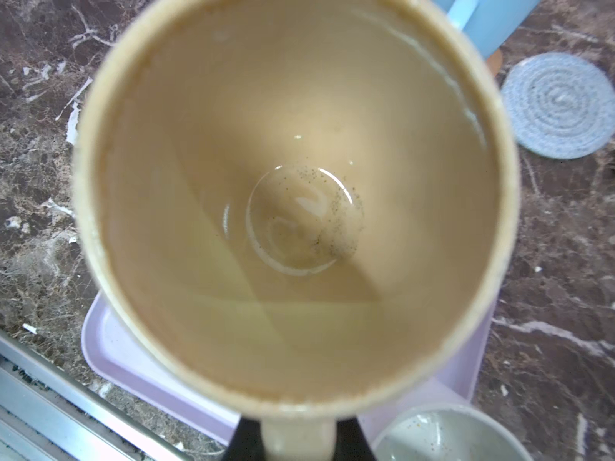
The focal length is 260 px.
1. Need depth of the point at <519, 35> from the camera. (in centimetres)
28 cm, roughly.
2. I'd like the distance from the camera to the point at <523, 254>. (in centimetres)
Approximately 24 cm.
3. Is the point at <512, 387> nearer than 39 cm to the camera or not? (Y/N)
Y.
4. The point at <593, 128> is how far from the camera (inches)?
It's 10 in away.
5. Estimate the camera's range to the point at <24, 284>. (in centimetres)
23 cm.
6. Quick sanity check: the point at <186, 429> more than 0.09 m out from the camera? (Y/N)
Y.
